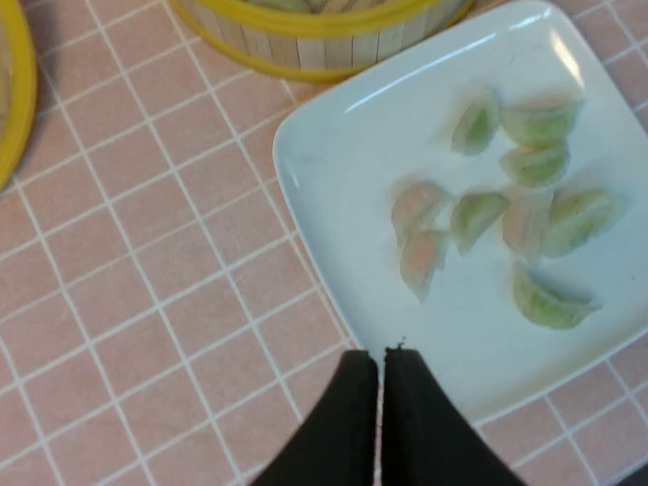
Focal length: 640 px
width of the plate at (363, 141)? Measure in m. Leave out the unit. -> 0.237
Checking: how far is the plate at (363, 141) from my camera right now? Measure in m. Leave out the unit. -> 0.439
